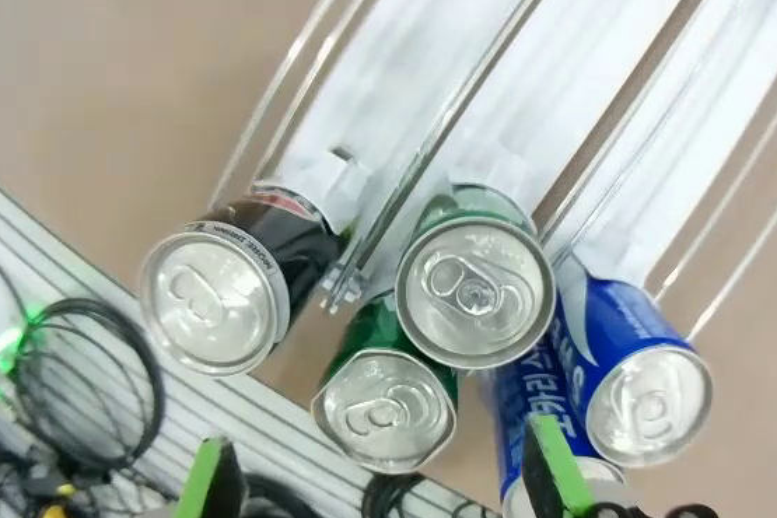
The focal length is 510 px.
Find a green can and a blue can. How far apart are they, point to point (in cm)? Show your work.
Green can: pixel (473, 280), depth ≈ 15.6 cm
Blue can: pixel (639, 384), depth ≈ 16.5 cm
Difference in the image plane ≈ 6.9 cm
Depth difference = 16.5 - 15.6 = 0.9 cm
Distance = √(difference in the image plane² + depth difference²) = √(6.9² + 0.9²) = 7.0 cm
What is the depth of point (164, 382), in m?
0.524
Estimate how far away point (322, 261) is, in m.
0.207
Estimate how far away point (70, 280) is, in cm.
48.4
